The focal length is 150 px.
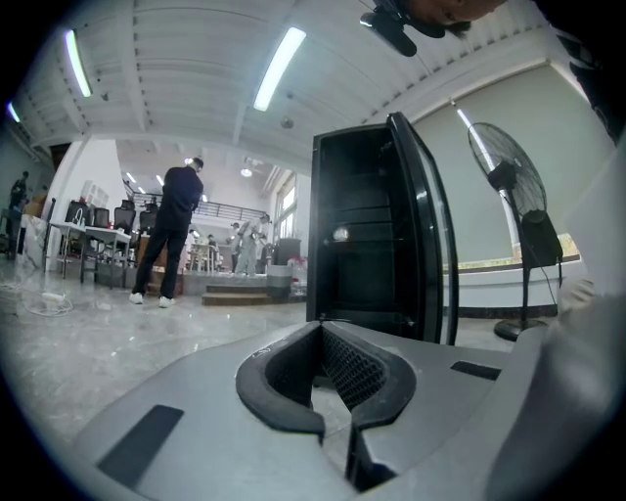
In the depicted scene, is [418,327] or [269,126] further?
[269,126]

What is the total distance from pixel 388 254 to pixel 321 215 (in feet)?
1.416

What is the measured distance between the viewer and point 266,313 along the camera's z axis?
4.706 feet

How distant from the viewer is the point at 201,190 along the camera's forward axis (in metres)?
1.422

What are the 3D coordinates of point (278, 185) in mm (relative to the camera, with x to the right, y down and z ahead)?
(-1905, -3105, 6675)

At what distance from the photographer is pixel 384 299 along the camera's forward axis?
0.695m

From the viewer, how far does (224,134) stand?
2143 millimetres

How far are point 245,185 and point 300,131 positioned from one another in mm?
5538

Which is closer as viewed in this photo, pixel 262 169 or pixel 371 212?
pixel 371 212

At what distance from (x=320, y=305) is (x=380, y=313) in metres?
0.252

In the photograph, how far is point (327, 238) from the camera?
56.5 cm

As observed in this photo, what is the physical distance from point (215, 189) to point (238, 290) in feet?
20.965

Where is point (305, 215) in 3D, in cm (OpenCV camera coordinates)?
(-31.8, -89.0, 379.6)

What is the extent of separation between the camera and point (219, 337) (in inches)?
29.72

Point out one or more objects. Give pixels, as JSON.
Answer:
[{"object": "person", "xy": [176, 229]}]

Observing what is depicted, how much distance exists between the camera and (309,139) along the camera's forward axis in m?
2.512

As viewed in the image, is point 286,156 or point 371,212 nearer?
point 371,212

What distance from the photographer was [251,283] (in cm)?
224.3
